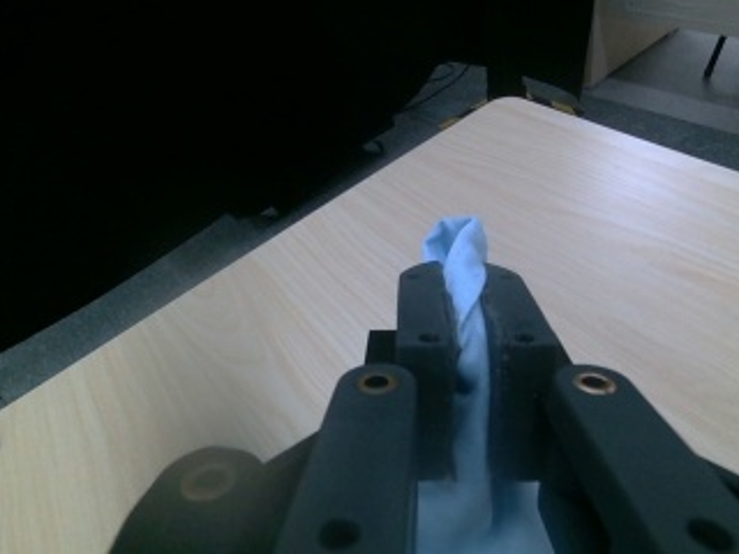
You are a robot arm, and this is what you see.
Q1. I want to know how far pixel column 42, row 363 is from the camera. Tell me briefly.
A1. Estimated at 1.31 meters.

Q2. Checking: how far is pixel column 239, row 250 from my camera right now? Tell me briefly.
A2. Estimated at 1.41 meters.

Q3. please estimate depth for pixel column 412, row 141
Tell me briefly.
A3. Maybe 1.63 meters.

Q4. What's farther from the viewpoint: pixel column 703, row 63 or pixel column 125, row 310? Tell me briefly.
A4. Pixel column 703, row 63 is further.

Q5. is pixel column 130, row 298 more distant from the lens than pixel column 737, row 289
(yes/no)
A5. yes

